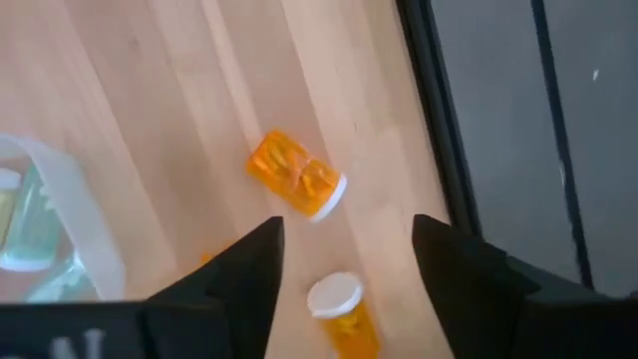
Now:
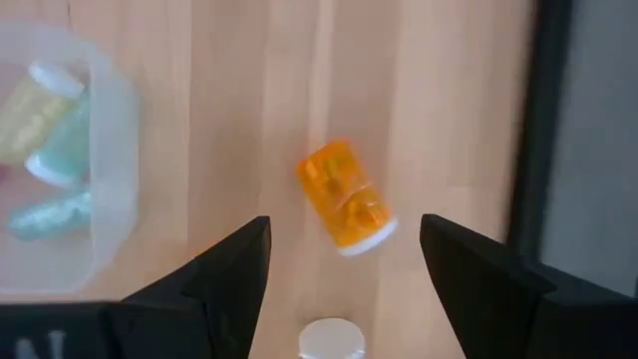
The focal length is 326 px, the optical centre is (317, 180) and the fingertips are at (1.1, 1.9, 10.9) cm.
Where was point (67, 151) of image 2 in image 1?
[34, 236]
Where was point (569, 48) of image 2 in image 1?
out of view
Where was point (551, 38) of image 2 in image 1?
out of view
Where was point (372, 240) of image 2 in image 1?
[333, 200]
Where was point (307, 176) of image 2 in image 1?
[259, 169]
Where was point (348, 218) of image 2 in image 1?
[307, 191]
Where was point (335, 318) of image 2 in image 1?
[330, 274]
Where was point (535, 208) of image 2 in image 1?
[448, 126]
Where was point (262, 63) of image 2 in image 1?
[179, 87]
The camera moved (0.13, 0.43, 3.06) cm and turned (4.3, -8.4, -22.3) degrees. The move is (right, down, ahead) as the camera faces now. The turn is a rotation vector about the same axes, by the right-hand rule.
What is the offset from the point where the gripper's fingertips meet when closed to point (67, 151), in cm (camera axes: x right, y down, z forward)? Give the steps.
Match in image 1: (34, 236)
Lens distortion: small
Without the rotation = (34, 236) rotated by (-4.3, 8.4, 22.3) degrees = (103, 161)
Shift in x = 103 - 67 = 36 px
Pixels from centre = 103 - 317 = -214 px
Depth = (focal length · move right - pixels from centre · move ahead) / shift = (326 · 0.13 - (-214) · 3.06) / 36 = (42.38 - (-654.84)) / 36 = 697.22 / 36 = 19.4 cm
Right of the camera ≈ -15.1 cm
Down from the camera ≈ -1.8 cm
From the fingertips = (right, down, depth) - fingertips = (-15.1, -1.8, 19.4) - (1.1, 1.9, 10.9) = (-16.2, -3.7, 8.5) cm
Would the fingertips close on that exact spot? no
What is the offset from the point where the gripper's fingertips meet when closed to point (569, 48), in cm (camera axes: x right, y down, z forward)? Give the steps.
Match in image 1: out of view, so can't triangulate
Depth by eye ≈ 23.3 cm
Right of the camera ≈ 18.3 cm
Down from the camera ≈ -9.6 cm
From the fingertips = (right, down, depth) - fingertips = (18.3, -9.6, 23.3) - (1.1, 1.9, 10.9) = (17.2, -11.5, 12.4) cm
Would the fingertips close on that exact spot? no
